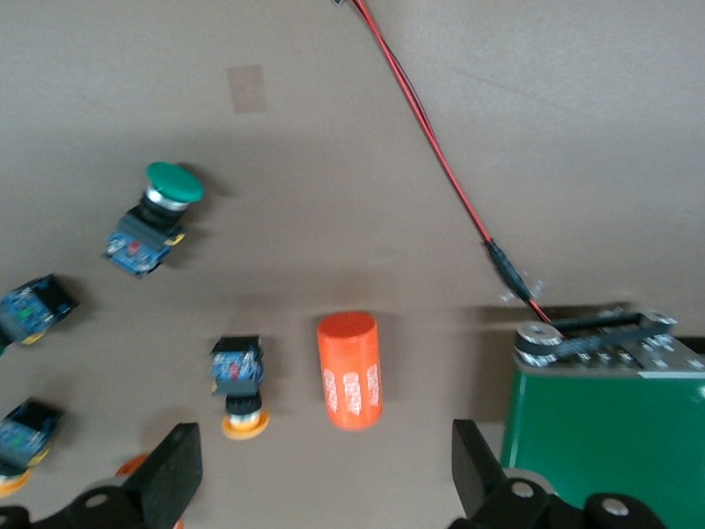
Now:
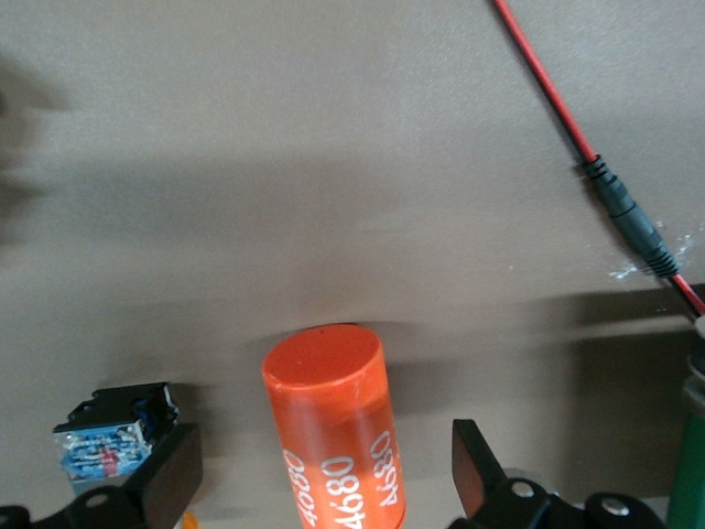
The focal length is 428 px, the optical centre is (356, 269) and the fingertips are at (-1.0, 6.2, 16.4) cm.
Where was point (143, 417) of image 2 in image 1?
[253, 349]
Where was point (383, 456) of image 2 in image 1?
[373, 379]
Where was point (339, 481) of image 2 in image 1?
[351, 387]
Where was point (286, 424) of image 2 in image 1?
[327, 356]
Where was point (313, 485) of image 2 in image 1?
[338, 387]
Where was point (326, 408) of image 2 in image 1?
[348, 350]
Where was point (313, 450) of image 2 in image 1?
[339, 370]
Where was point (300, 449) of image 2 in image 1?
[333, 368]
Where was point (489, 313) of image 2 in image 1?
[434, 312]
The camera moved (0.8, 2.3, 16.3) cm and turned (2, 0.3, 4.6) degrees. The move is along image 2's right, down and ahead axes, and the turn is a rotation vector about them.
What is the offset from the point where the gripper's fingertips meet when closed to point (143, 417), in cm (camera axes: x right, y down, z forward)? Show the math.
Match in image 1: (253, 349)
Lens distortion: small
With the camera's turn undone = (253, 349) rotated by (-2, -0.3, -4.6) degrees = (257, 373)
Disparity in x = 257 - 143 = 114 px
Pixels from centre = 257 - 356 = -99 px
Depth = (focal length × move right - pixels from centre × move ahead) / disparity = (428 × 0.8 - (-99) × 16.3) / 114 = (342.4 - (-1613.7)) / 114 = 1956.1 / 114 = 17.2 cm
Right of the camera = (x - centre x) × depth / focal length = (143 - 356) × 17.2 / 428 = -8.6 cm
Down from the camera = (y - centre y) × depth / focal length = (417 - 269) × 17.2 / 428 = 5.9 cm
Offset = (right, down, depth) - fingertips = (-8.6, 5.9, 17.2) - (-1.0, 6.2, 16.4) = (-7.6, -0.3, 0.8) cm
Is that point where the fingertips would close? no
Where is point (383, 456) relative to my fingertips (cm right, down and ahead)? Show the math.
Match in image 1: (373, 379)
Lens distortion: small
With the camera's turn undone = (373, 379) rotated by (-2, -0.3, -4.6) degrees = (380, 393)
Disparity in y = 393 - 456 = -63 px
Pixels from centre = 393 - 269 = 124 px
Depth = (focal length × move down - pixels from centre × move ahead) / disparity = (428 × 2.3 - 124 × 16.3) / (-63) = (984.4 - 2021.2) / (-63) = -1036.8 / (-63) = 16.5 cm
Right of the camera = (x - centre x) × depth / focal length = (383 - 356) × 16.5 / 428 = 1.0 cm
Down from the camera = (y - centre y) × depth / focal length = (456 - 269) × 16.5 / 428 = 7.2 cm
Offset = (right, down, depth) - fingertips = (1.0, 7.2, 16.5) - (-1.0, 6.2, 16.4) = (2.0, 1.0, 0.1) cm
Is that point where the fingertips would close? maybe
